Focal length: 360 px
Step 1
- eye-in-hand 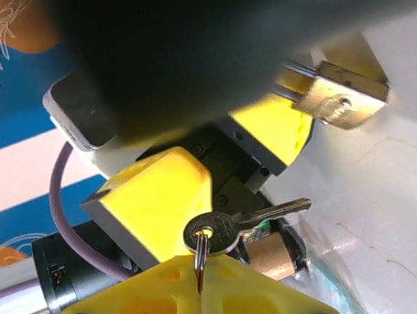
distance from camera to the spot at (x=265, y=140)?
The distance between the lens and the spot at (x=265, y=140) is 17.9 centimeters.
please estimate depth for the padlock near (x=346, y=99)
Along the camera's viewing axis, the padlock near (x=346, y=99) is 13.0 centimeters out.
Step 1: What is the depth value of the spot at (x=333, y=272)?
The depth of the spot at (x=333, y=272) is 27.2 centimeters.
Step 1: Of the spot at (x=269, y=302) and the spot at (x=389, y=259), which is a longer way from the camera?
Between the spot at (x=269, y=302) and the spot at (x=389, y=259), the one lying at greater depth is the spot at (x=389, y=259).
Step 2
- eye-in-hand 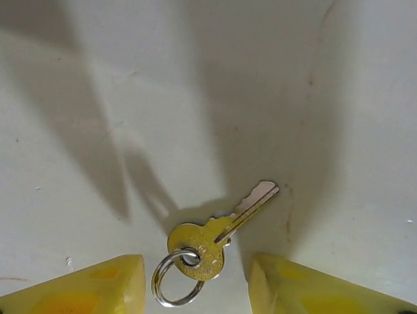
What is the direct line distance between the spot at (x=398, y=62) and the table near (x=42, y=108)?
Between the spot at (x=398, y=62) and the table near (x=42, y=108), the distance is 8.0 centimeters.
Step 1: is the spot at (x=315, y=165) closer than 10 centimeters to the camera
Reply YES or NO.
NO.
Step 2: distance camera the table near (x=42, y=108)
The camera is separated from the table near (x=42, y=108) by 8.8 centimeters.
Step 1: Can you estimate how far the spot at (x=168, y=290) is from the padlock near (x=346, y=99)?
A string stretched from the padlock near (x=346, y=99) to the spot at (x=168, y=290) would measure 9.3 centimeters.
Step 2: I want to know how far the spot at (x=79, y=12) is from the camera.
The picture puts the spot at (x=79, y=12) at a depth of 7.7 centimeters.
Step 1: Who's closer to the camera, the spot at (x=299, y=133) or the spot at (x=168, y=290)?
When the spot at (x=299, y=133) and the spot at (x=168, y=290) are compared by distance to the camera, the closer is the spot at (x=168, y=290).
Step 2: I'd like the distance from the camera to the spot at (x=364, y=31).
In camera coordinates, the spot at (x=364, y=31) has a depth of 6.8 centimeters.
